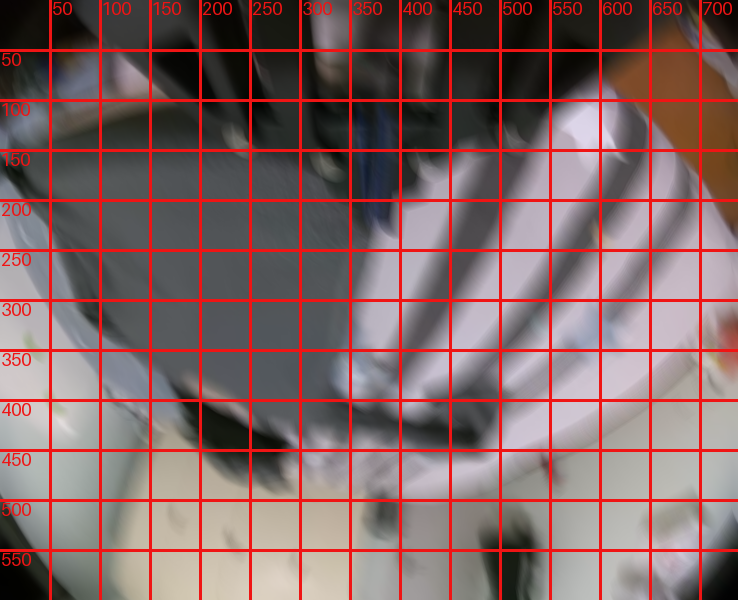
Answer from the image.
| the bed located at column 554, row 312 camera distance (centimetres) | 25.4 |
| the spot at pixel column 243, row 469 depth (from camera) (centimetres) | 60.3 |
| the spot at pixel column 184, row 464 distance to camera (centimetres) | 128.1 |
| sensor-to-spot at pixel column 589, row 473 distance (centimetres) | 119.9 |
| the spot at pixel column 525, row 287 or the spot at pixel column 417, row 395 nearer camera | spot at pixel column 525, row 287 |
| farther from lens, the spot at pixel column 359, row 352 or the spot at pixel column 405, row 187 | spot at pixel column 359, row 352 |
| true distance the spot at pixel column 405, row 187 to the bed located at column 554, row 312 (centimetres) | 24.5 |
